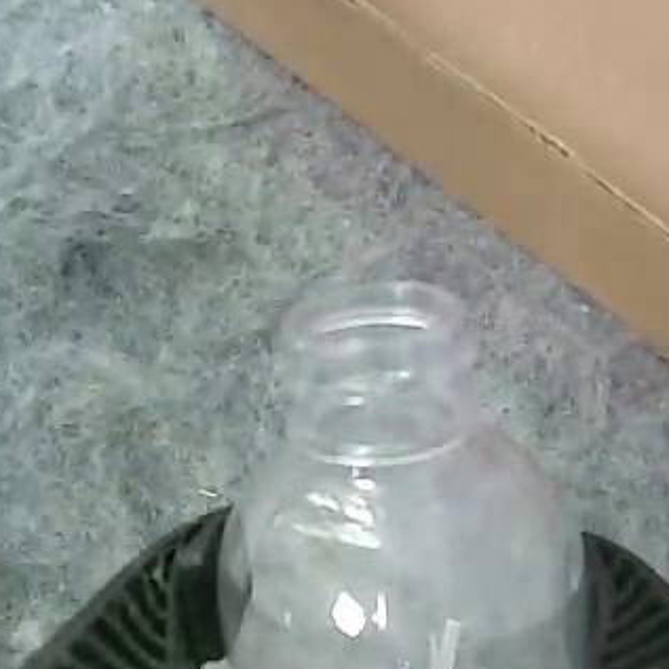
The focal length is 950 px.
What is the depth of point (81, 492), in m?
0.205
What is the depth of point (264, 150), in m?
0.215
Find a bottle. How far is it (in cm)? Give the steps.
Location: (406, 613)
Opposite edges: (222, 593), (581, 593)
Size in the image = 581 − 222 = 359 px
Real size ≈ 4.5 cm
Depth = focal length × real size ÷ size in the image = 950 × 4.5 ÷ 359 = 11.9 cm
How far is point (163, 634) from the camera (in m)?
0.107
